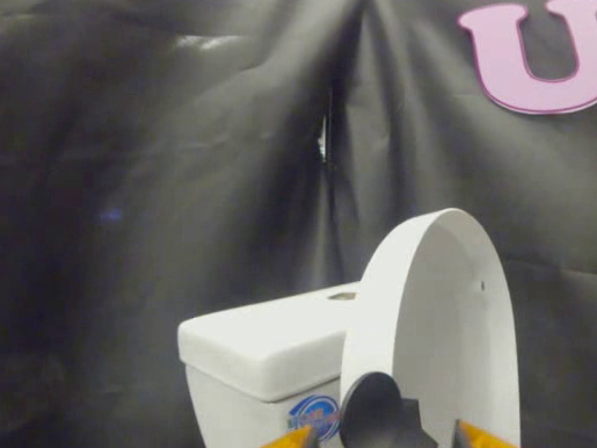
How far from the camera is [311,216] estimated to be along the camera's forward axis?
0.705 metres

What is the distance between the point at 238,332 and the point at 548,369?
62.3 centimetres

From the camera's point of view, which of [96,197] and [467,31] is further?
[467,31]

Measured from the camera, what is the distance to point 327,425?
0.226 meters

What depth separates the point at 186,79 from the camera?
23.91 inches

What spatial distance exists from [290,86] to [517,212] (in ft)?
1.670

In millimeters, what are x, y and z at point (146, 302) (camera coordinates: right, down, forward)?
(-230, 120, 524)

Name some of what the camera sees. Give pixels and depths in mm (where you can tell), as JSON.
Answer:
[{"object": "lid", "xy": [436, 341]}, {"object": "tank", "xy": [262, 347], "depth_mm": 208}, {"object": "knob", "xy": [380, 418]}]

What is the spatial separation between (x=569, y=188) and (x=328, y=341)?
0.578m

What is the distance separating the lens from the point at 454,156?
716 millimetres

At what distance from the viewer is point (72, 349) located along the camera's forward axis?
1.478 ft

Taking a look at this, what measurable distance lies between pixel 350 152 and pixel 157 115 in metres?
0.378

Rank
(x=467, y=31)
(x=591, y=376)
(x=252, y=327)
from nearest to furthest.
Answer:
(x=252, y=327), (x=591, y=376), (x=467, y=31)

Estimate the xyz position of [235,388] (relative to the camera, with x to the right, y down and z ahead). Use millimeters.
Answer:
(-44, 115, 218)

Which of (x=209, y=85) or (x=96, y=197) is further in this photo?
(x=209, y=85)

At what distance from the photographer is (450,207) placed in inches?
28.19

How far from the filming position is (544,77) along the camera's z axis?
0.582 metres

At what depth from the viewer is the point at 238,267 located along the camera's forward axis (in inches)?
23.74
